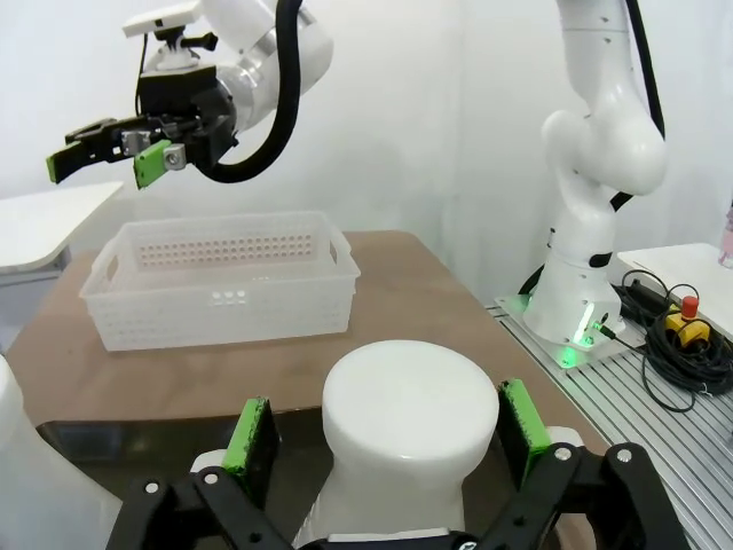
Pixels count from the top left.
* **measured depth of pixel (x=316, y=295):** 402 millimeters.
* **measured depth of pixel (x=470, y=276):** 1800 millimeters.
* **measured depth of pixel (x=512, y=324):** 748 millimeters.
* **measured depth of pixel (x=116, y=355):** 365 millimeters.
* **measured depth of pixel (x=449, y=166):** 1560 millimeters.
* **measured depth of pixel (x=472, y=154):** 1544 millimeters.
